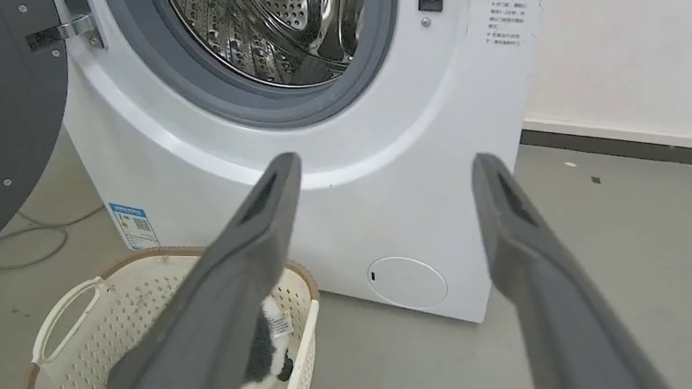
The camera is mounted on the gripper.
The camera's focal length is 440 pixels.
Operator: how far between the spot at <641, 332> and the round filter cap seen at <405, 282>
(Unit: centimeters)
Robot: 35.1 centimeters.
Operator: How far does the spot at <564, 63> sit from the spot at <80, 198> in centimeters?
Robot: 108.8 centimeters.
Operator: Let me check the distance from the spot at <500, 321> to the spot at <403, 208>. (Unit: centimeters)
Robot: 28.2 centimeters.
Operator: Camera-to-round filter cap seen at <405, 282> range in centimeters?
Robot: 62.4 centimeters.
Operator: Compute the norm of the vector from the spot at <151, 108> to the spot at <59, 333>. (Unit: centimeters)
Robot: 43.7 centimeters.
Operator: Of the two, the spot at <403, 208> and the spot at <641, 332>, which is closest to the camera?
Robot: The spot at <403, 208>.
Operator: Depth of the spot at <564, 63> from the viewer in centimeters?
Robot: 84.6 centimeters.
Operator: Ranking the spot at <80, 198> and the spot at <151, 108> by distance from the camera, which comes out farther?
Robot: The spot at <80, 198>.
